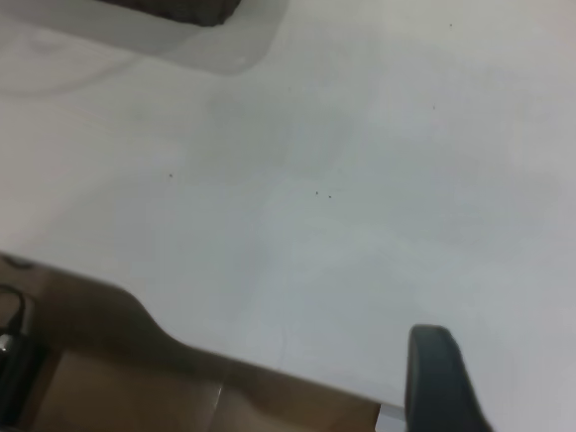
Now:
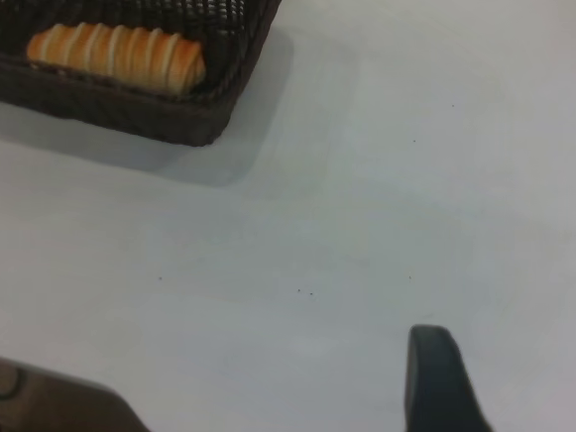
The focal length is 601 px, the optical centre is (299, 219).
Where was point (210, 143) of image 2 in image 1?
[221, 23]
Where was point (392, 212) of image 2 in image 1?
[419, 107]
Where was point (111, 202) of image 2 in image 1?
[116, 89]
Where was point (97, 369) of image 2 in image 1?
[109, 265]
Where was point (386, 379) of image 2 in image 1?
[402, 285]
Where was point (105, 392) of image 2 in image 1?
[118, 289]
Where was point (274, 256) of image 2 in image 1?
[290, 153]
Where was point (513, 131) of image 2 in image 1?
[560, 14]
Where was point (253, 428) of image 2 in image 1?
[266, 329]
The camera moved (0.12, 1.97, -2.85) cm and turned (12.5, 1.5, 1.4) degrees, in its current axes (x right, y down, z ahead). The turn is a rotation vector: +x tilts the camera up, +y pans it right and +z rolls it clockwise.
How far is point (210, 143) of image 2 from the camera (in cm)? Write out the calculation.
Same point in image 1: (221, 23)
Lens distortion: small
Without the rotation = (221, 23) rotated by (-12.5, -1.5, -1.4) degrees = (206, 162)
Shift in y = 162 - 143 = 19 px
Pixels from centre = 162 - 219 = -57 px
Depth = (focal length · move down - pixels from centre · move ahead) / shift = (601 · 1.97 - (-57) · (-2.85)) / 19 = (1183.97 - 162.45) / 19 = 1021.52 / 19 = 53.8 cm
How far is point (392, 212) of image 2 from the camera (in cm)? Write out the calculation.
Same point in image 1: (419, 107)
Lens distortion: small
Without the rotation = (419, 107) rotated by (-12.5, -1.5, -1.4) degrees = (400, 237)
Shift in y = 237 - 212 = 25 px
Pixels from centre = 237 - 219 = 18 px
Depth = (focal length · move down - pixels from centre · move ahead) / shift = (601 · 1.97 - 18 · (-2.85)) / 25 = (1183.97 - (-51.3)) / 25 = 1235.27 / 25 = 49.4 cm
